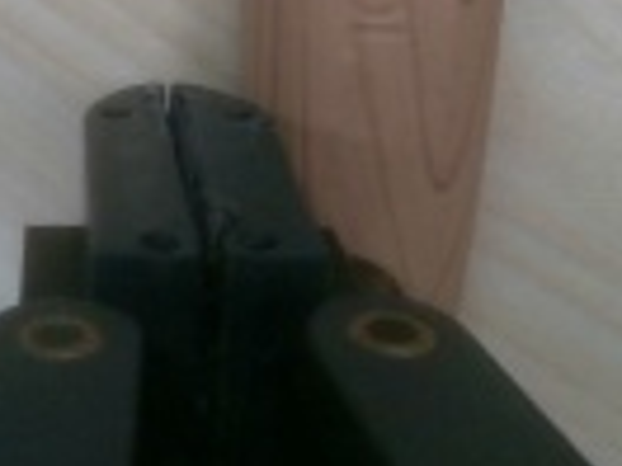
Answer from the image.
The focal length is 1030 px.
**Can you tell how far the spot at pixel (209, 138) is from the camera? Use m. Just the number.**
0.093

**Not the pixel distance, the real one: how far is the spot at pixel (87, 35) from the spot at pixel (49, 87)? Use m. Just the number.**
0.009

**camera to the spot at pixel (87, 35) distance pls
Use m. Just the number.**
0.132

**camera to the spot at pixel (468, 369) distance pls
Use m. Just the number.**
0.074

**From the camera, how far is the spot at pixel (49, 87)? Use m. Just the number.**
0.134

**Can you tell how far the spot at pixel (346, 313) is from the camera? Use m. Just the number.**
0.078

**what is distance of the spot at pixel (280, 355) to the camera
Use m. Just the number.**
0.082

